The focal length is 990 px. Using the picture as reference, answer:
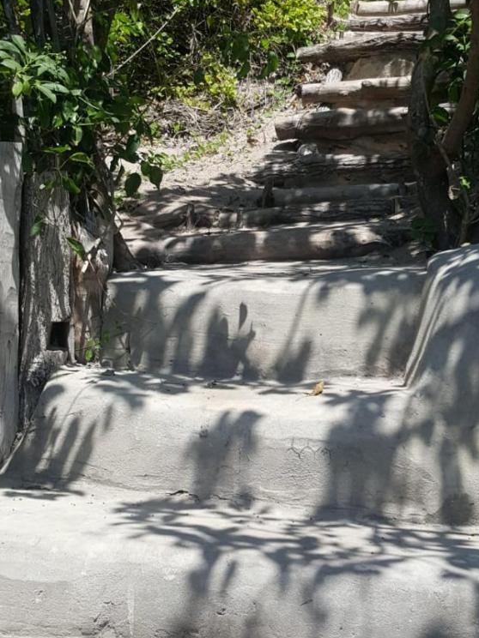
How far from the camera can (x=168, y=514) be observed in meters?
3.68

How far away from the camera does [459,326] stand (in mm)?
3787

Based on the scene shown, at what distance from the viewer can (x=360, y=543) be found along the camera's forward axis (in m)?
3.39

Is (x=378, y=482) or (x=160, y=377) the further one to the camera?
(x=160, y=377)

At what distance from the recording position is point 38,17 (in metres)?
4.72

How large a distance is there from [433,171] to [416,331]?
1.10 m

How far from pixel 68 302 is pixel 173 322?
1.65ft

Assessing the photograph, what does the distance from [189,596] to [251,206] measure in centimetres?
371

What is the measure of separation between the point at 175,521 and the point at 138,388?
81 cm

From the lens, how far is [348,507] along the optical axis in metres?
3.72

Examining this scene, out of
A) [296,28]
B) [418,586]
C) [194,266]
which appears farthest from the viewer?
[296,28]

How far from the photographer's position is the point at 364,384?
171 inches

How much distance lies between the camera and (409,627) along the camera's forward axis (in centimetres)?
305

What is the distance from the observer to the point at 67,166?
4.62 m

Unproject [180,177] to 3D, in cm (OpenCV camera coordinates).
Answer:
(-46, -111, 772)

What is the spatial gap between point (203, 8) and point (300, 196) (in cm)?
391

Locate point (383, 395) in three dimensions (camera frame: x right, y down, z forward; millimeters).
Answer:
(569, 304, 3888)

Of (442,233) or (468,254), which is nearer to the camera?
(468,254)

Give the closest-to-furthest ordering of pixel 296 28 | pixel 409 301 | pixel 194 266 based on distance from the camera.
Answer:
1. pixel 409 301
2. pixel 194 266
3. pixel 296 28

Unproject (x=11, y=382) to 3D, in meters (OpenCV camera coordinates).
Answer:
(-0.95, 0.26, 4.20)

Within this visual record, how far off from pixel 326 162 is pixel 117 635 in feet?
13.5

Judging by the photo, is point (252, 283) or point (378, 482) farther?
point (252, 283)

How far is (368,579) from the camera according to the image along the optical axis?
3085 millimetres
